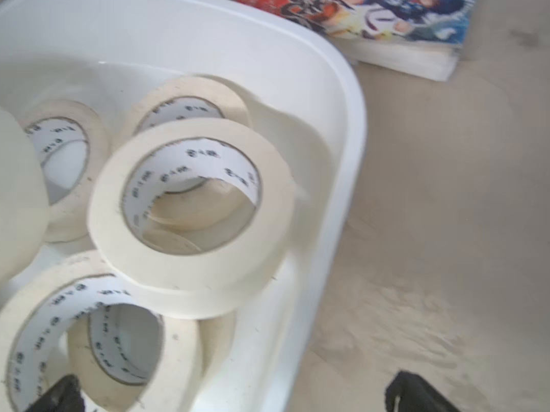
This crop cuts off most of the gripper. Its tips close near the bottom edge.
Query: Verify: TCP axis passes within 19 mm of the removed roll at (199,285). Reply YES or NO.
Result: NO
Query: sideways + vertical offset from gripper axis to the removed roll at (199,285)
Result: left: 21 mm; down: 25 mm
